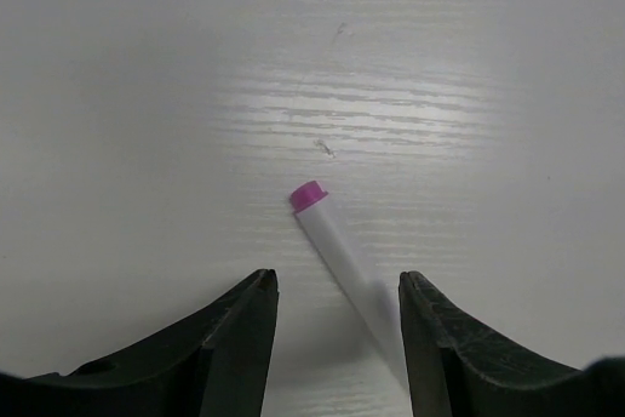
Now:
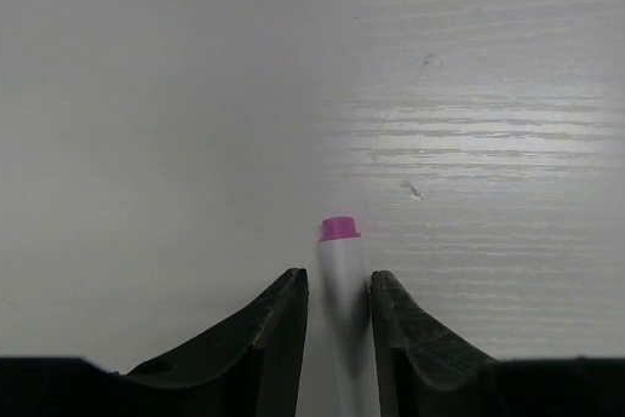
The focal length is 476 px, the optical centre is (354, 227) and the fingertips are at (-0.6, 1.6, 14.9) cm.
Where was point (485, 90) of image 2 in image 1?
[391, 61]
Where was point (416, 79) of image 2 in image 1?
[330, 45]
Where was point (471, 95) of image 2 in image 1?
[379, 65]
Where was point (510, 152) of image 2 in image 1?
[411, 118]
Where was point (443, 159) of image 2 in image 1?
[354, 121]
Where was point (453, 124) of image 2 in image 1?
[363, 90]
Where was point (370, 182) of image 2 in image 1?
[286, 139]
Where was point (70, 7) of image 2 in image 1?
out of view
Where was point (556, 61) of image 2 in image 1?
[451, 41]
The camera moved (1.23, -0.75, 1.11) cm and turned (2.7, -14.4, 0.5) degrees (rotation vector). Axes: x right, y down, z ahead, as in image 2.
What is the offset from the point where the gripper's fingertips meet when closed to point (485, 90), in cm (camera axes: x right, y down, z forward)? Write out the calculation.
Same point in image 1: (391, 61)
Lens distortion: small
Without the rotation = (391, 61) rotated by (-2.7, 14.4, -0.5) degrees = (513, 77)
Parallax in x = 513 - 485 = 28 px
Pixels from centre = 513 - 354 = 159 px
Depth = (focal length * move right - pixels from centre * move ahead) / parallax = (476 * 1.23 - 159 * 1.11) / 28 = (585.48 - 176.49) / 28 = 408.99 / 28 = 14.6 cm
Right of the camera = (x - centre x) * depth / focal length = (485 - 354) * 14.6 / 476 = 4.0 cm
Down from the camera = (y - centre y) * depth / focal length = (90 - 227) * 14.6 / 476 = -4.2 cm
Offset = (right, down, depth) - fingertips = (4.0, -4.2, 14.6) - (-0.6, 1.6, 14.9) = (4.6, -5.8, -0.3) cm
Would the fingertips close on that exact spot? no
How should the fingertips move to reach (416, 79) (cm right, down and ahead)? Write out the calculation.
Same point in image 1: (330, 45)
Lens distortion: small
Without the rotation = (330, 45) rotated by (-2.7, 14.4, -0.5) degrees = (449, 67)
Parallax in x = 449 - 416 = 33 px
Pixels from centre = 449 - 354 = 95 px
Depth = (focal length * move right - pixels from centre * move ahead) / parallax = (476 * 1.23 - 95 * 1.11) / 33 = (585.48 - 105.45) / 33 = 480.03 / 33 = 14.5 cm
Right of the camera = (x - centre x) * depth / focal length = (416 - 354) * 14.5 / 476 = 1.9 cm
Down from the camera = (y - centre y) * depth / focal length = (79 - 227) * 14.5 / 476 = -4.5 cm
Offset = (right, down, depth) - fingertips = (1.9, -4.5, 14.5) - (-0.6, 1.6, 14.9) = (2.5, -6.1, -0.4) cm
Would the fingertips close on that exact spot? no
